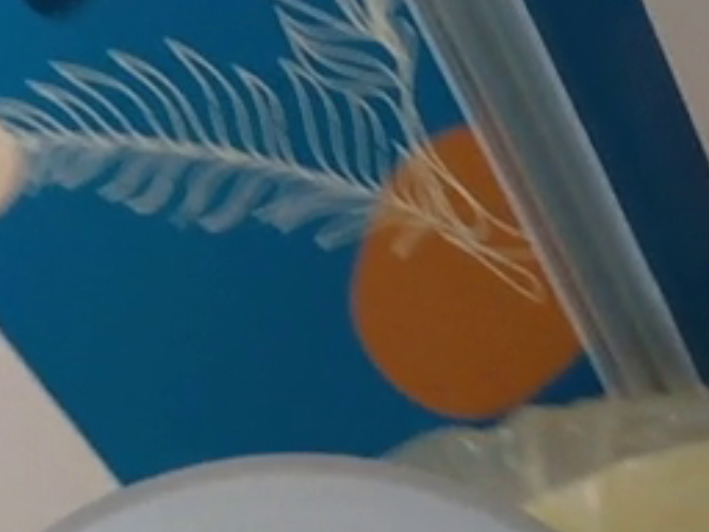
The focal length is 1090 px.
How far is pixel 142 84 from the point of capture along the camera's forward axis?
1.654 feet

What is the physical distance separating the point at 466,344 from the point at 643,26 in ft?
0.713

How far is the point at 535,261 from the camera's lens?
0.597 m

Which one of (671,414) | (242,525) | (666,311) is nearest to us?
(242,525)

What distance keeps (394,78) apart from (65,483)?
26.2 centimetres

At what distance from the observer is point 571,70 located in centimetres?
51.2

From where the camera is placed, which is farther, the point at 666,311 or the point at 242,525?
the point at 666,311

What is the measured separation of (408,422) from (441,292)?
0.246 ft

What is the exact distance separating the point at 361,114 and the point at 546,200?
10.8 centimetres

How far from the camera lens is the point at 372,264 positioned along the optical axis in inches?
22.26

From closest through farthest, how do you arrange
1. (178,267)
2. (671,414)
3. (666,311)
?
(671,414) < (178,267) < (666,311)

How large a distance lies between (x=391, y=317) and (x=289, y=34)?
156mm

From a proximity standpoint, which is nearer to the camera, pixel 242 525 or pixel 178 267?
pixel 242 525

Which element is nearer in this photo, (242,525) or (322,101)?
(242,525)

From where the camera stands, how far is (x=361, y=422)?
58.7 centimetres

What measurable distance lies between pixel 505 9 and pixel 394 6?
0.054 m

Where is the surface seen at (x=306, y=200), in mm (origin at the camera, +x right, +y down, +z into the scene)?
(-25, -32, 544)

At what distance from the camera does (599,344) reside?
2.027ft

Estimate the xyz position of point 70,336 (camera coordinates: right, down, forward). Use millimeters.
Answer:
(-138, 34, 522)

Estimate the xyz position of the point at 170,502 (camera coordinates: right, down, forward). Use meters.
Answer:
(-0.011, 0.014, 0.063)

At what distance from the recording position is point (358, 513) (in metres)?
0.064

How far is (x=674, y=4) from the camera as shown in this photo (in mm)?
406

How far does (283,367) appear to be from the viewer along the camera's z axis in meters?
0.563
